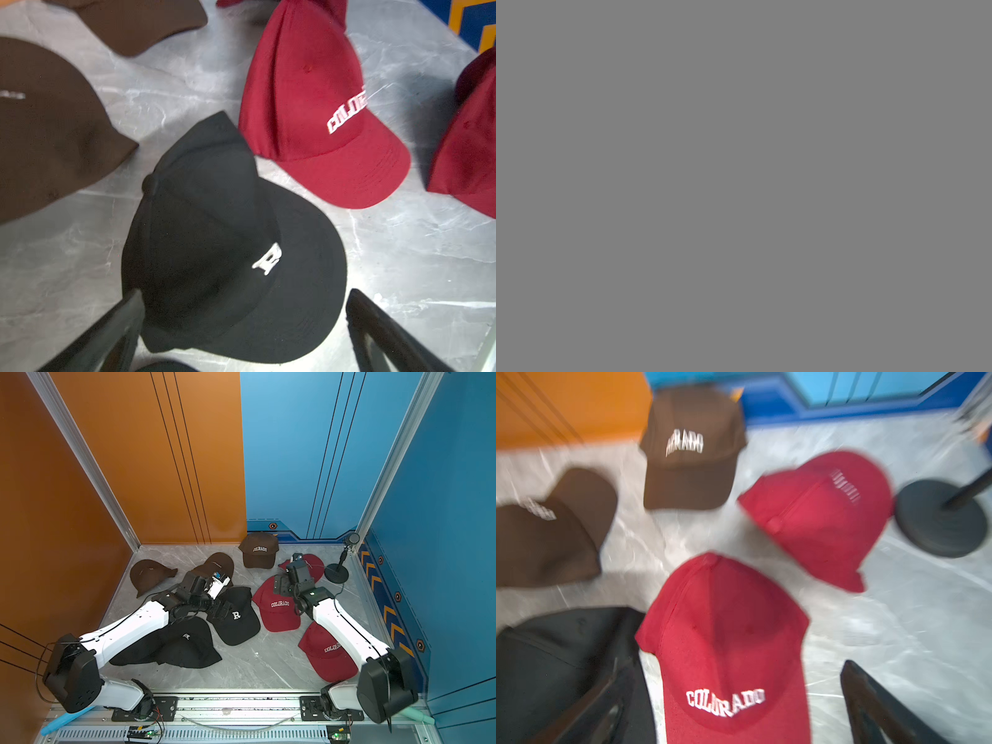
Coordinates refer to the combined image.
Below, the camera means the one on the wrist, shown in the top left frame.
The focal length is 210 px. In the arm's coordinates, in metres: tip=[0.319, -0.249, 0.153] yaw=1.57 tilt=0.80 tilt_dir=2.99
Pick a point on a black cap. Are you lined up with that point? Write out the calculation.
Black cap: pixel (214, 225)
Going straight down, the gripper lands at: (234, 284)
Gap right in the picture ~ -0.017 m
Gap up in the picture ~ 0.037 m
Picture right, in the arm's axes = (cos(yaw), sin(yaw)) = (cos(1.57), sin(1.57)) = (0.001, 1.000)
Picture up, in the arm's axes = (-sin(yaw), cos(yaw)) = (-1.000, 0.001)
Move = gap right * picture right + gap up * picture up = -0.017 * (0.001, 1.000) + 0.037 * (-1.000, 0.001) = (-0.037, -0.017) m
Goal = tip + move = (0.319, -0.249) + (-0.037, -0.017) = (0.282, -0.266) m
Distance to move = sqrt((-0.037)**2 + (-0.017)**2) = 0.041 m
Lined up (within 0.02 m)? 0.041 >= 0.02, so no
